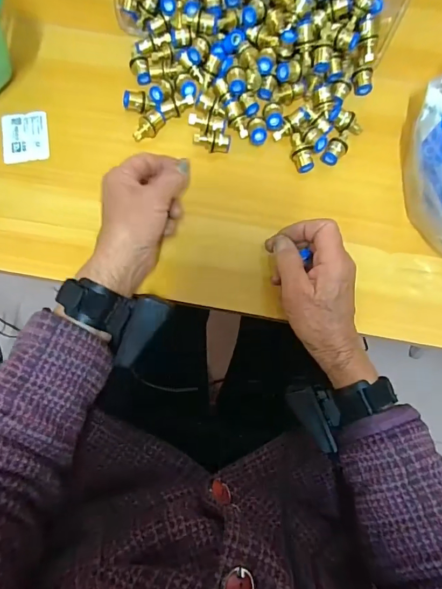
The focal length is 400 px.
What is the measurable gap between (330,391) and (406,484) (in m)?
0.096

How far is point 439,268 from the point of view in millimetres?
450

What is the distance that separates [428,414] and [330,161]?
706 millimetres

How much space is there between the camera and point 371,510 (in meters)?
0.327

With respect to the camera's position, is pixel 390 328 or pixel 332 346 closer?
pixel 332 346

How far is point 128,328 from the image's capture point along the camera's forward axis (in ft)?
1.161

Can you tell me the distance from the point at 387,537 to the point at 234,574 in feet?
0.442

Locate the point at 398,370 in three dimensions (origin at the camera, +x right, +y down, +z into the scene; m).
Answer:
(0.403, 0.176, 0.920)

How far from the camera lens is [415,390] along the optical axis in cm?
90.5

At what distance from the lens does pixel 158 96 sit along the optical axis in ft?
1.490

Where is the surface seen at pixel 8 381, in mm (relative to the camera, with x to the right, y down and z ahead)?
(-168, 69, 309)

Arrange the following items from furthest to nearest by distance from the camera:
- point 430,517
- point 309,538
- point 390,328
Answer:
1. point 390,328
2. point 309,538
3. point 430,517

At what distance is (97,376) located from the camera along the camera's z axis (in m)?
0.345

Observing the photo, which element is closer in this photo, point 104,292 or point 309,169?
point 104,292

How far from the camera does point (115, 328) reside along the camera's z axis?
0.354m

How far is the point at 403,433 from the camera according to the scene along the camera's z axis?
0.329 meters

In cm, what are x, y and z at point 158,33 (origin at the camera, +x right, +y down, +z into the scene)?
(-7.0, -28.6, 47.3)

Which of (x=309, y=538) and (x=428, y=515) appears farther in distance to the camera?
(x=309, y=538)

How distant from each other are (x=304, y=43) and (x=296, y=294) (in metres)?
0.282

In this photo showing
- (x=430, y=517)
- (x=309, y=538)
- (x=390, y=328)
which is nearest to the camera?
(x=430, y=517)

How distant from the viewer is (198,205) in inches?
17.42

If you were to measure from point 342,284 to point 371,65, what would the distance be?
0.278m

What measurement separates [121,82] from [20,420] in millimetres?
370
